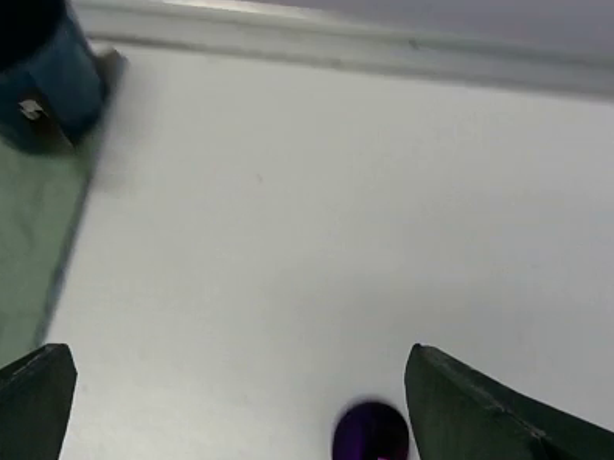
(1) Does the spoon lie closer than 0.1 meters to the tips of the claw?
Solution: no
(2) How far left/right must the TCP travel to sit in line with the mug in meters? Count right as positive.
Solution: -0.147
(3) Depth estimate for the mug, please. Give it in meters.
Solution: 0.395
